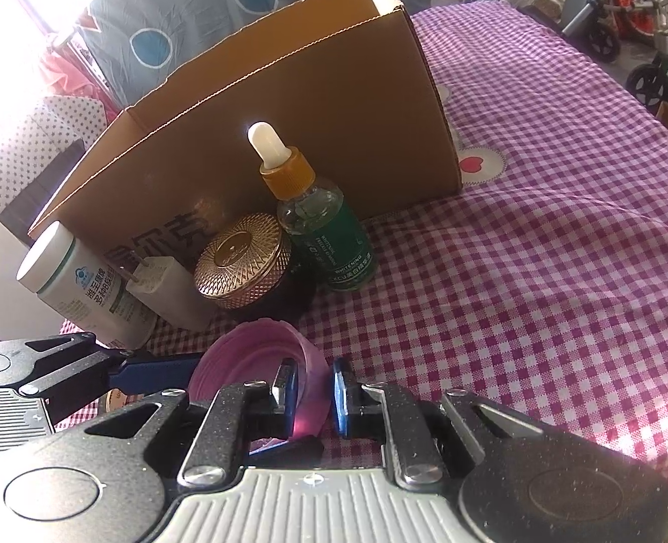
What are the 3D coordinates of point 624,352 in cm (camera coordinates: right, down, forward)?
(11.3, 3.1, 11.1)

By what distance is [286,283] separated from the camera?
18.2 centimetres

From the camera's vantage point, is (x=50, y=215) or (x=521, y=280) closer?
(x=521, y=280)

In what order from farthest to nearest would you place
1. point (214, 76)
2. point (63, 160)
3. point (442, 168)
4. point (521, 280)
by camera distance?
point (63, 160) > point (214, 76) > point (442, 168) > point (521, 280)

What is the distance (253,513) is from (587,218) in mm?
174

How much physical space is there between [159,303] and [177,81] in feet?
0.844

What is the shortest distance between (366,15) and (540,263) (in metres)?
0.272

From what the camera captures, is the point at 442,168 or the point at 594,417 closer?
the point at 594,417

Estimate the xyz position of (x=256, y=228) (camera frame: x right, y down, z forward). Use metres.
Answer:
(-0.039, -0.022, 0.187)

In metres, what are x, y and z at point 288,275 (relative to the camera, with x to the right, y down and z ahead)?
(-0.022, 0.002, 0.182)

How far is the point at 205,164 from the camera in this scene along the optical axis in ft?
0.601

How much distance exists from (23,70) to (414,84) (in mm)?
2177

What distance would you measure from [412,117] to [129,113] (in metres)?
0.338

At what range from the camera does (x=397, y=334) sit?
0.164 m

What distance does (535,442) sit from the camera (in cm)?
6.1

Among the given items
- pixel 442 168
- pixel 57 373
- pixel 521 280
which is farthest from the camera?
pixel 442 168

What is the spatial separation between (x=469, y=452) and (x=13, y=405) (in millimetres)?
143

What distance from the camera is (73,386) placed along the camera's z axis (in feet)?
0.388

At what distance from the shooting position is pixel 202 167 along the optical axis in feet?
0.606

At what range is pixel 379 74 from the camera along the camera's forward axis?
148 mm

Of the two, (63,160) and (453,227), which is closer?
(453,227)

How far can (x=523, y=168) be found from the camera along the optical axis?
18.9cm

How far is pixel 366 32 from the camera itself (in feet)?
0.437
